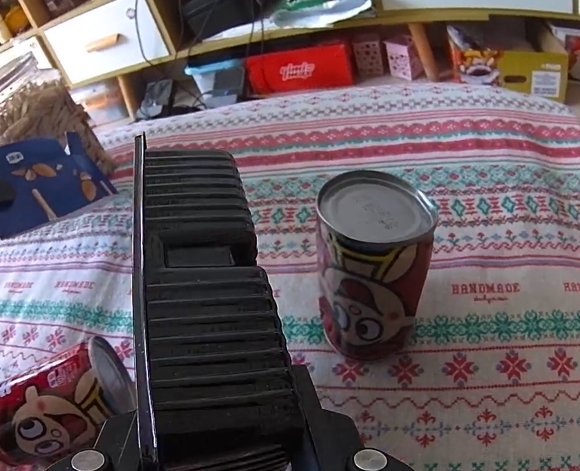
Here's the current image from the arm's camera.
Between the surface at (414, 239) and the surface at (196, 57), how far is it? -> 41.4 in
What's the as-the-crow-flies distance from the surface at (503, 440) to the surface at (9, 452)? -> 9.7 in
Measure how far the surface at (79, 82) and the surface at (40, 247) are from each other. -> 34.2 in
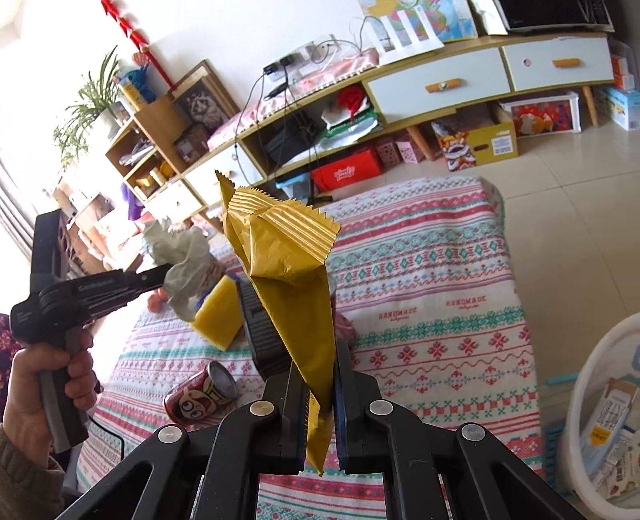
Between the surface at (545, 337) and the surface at (275, 497), how far is it? -> 21.2 in
What's the as-the-crow-flies distance from the surface at (229, 93) to the surface at (472, 353)? -> 51.3 in
Measure how far the surface at (459, 240) and the surface at (323, 500) are from each other. -> 12.2 in
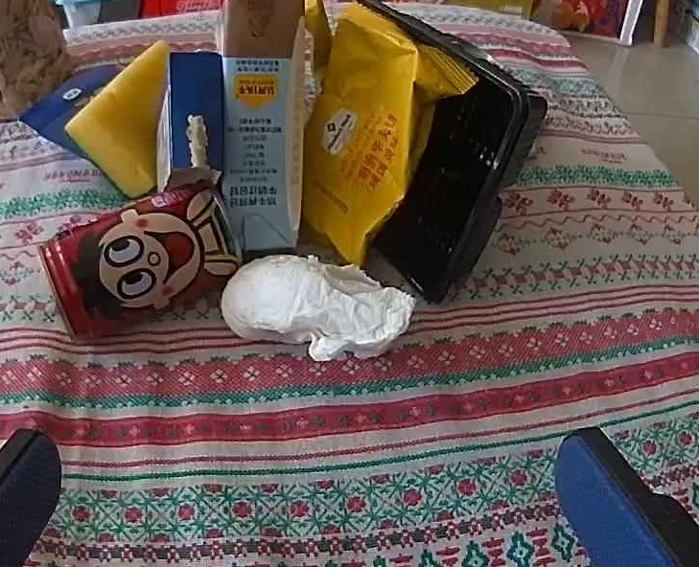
Between the surface at (562, 30) and the surface at (622, 179), how far is it? -> 43.0 in
What's the as-the-crow-flies distance from the surface at (58, 365) to the surface at (272, 219)? -> 4.9 in
Measure how far the surface at (171, 161) and the surface at (647, 521) are from each other. -> 8.5 in
